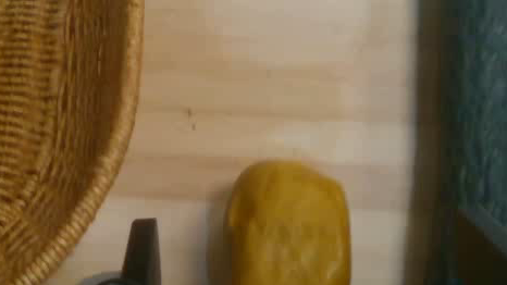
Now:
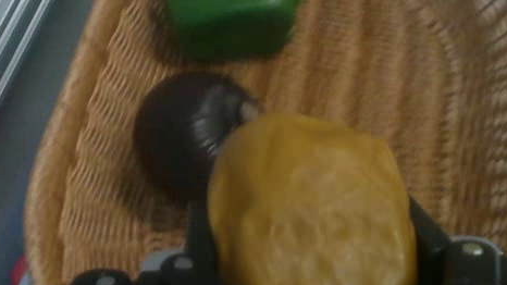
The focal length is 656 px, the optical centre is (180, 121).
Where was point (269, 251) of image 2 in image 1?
moved
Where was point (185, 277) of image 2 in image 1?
on the gripper
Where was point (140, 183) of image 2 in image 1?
out of view
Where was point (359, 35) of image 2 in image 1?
out of view
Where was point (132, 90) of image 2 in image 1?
out of view
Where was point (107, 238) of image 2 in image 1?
out of view
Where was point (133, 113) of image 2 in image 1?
out of view
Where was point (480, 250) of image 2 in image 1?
on the gripper
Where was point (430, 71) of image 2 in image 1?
out of view
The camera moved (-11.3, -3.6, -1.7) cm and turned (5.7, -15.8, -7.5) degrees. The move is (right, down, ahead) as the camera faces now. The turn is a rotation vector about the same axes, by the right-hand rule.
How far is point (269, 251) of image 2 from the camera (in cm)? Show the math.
Same point in image 1: it moved, so can't triangulate
Estimated depth ≈ 14.4 cm
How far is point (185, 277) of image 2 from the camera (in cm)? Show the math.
Same point in image 1: it moves with the camera, so can't triangulate
Estimated depth ≈ 12.6 cm
